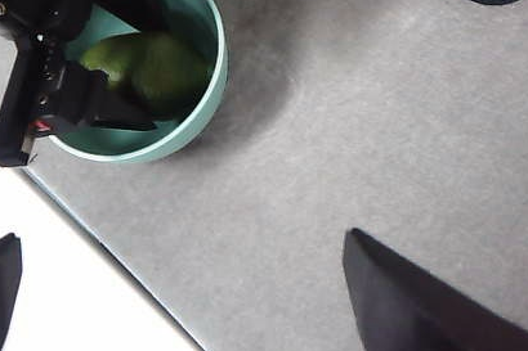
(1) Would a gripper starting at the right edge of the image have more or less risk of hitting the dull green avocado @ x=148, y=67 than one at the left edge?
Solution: less
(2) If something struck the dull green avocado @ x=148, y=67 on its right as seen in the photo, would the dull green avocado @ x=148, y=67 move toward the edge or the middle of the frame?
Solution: the edge
